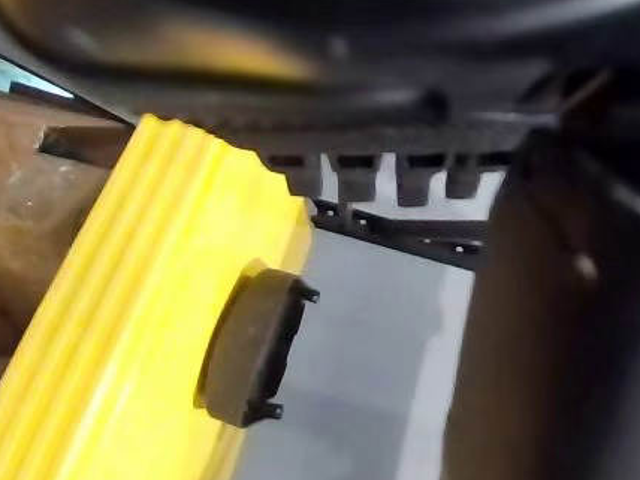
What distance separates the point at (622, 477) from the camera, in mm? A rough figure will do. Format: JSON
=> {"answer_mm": 48}
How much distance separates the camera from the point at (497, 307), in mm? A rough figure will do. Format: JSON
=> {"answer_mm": 62}
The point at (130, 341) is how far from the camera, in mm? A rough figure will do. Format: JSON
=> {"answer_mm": 231}
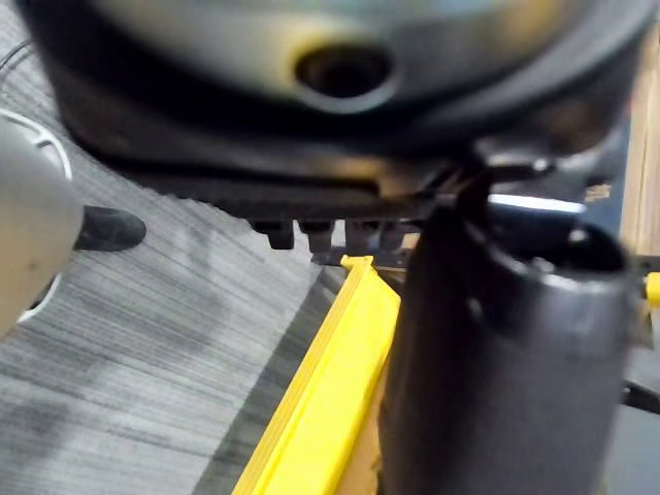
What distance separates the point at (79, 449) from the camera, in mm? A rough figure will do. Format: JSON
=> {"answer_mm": 551}
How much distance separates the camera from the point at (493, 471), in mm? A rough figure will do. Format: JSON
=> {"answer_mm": 44}
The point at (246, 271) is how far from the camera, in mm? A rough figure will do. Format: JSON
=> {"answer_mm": 720}
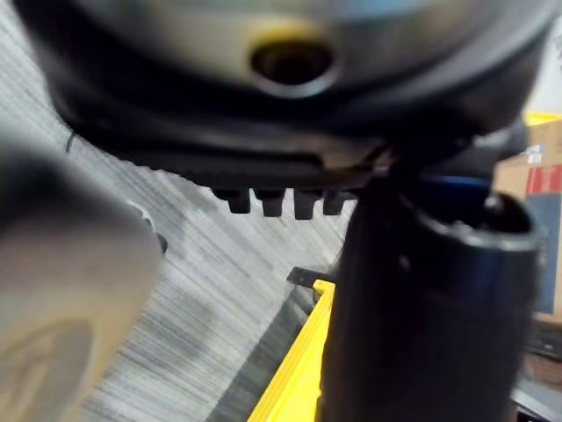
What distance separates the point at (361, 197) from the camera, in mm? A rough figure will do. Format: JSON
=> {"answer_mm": 66}
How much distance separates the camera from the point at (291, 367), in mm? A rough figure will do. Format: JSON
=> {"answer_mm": 602}
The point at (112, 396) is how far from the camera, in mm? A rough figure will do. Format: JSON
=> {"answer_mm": 582}
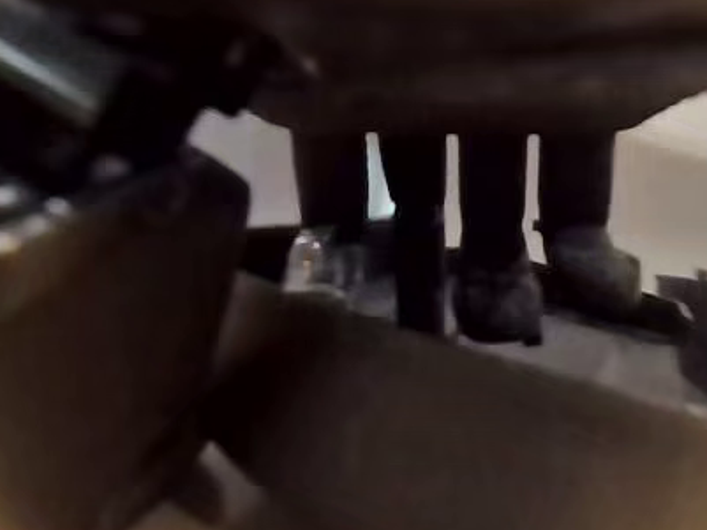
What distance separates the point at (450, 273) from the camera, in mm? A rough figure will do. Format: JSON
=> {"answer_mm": 124}
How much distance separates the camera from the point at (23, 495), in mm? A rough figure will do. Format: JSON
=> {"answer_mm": 69}
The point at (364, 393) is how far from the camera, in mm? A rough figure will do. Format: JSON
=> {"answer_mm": 84}
